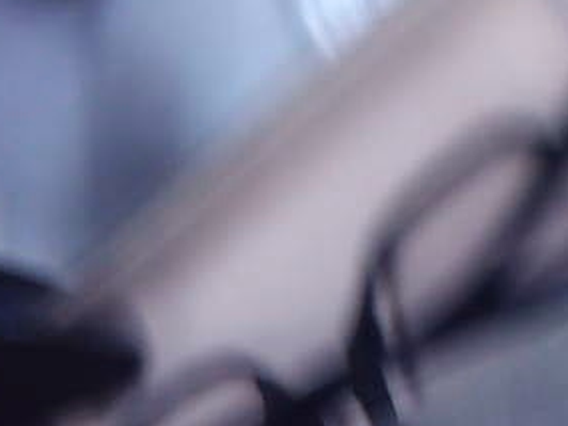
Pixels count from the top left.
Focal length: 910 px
Please estimate how far the spot at (559, 251) lies from the spot at (285, 395). [m] Use a full sentence. From the spot at (559, 251) to the spot at (285, 395) it is 0.068 m.
i need the depth for the spot at (299, 187)
[m] Use a full sentence. The camera sees the spot at (299, 187) at a depth of 0.203 m.
farther from camera: the spot at (559, 251) than the spot at (247, 245)? No
is the spot at (39, 9) behind the spot at (285, 395) depth-wise Yes
From the camera, how far is the spot at (291, 421)? [m] Use a full sentence. The distance between the lens and the spot at (291, 421) is 0.195 m.
depth from camera for the spot at (137, 399)
[m] Use a full sentence. The estimated depth of the spot at (137, 399) from the camera is 0.222 m.
